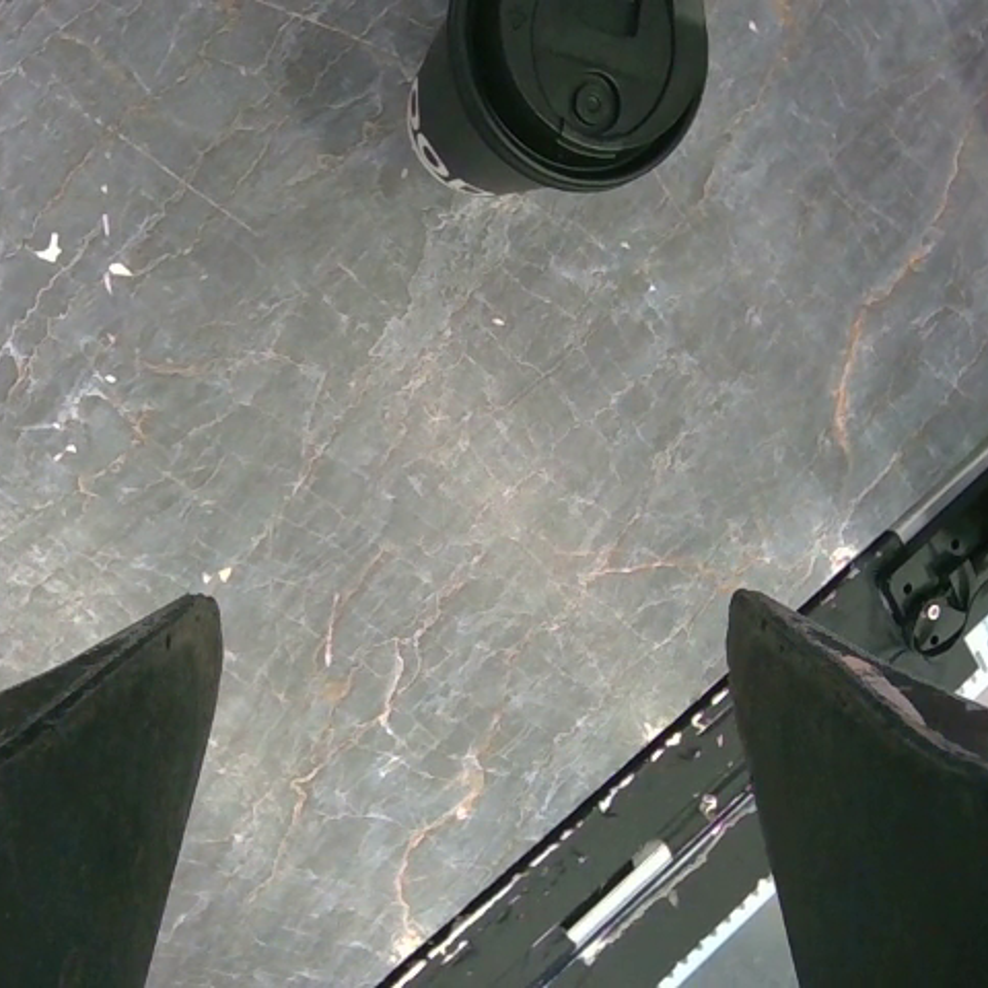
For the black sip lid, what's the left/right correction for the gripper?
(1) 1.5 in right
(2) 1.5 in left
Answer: 1
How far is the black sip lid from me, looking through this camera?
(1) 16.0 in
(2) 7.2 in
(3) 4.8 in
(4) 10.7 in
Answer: 4
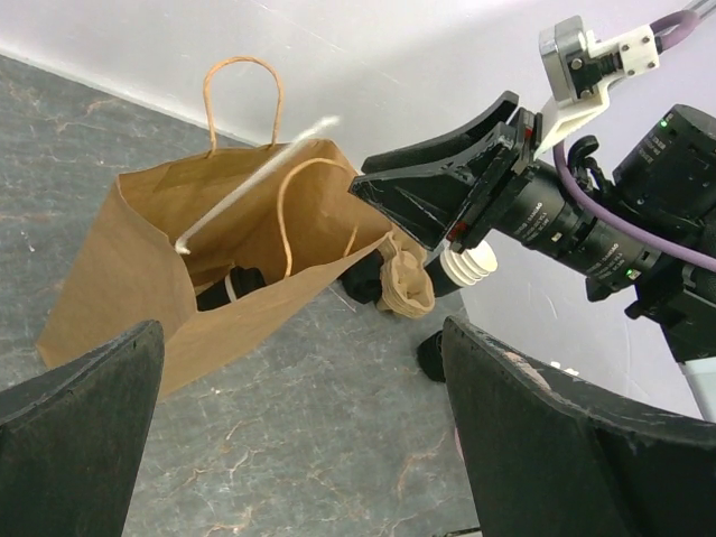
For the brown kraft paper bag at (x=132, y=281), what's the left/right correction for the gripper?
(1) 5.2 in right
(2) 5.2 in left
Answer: 2
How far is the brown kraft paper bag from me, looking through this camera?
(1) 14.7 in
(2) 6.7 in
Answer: 1
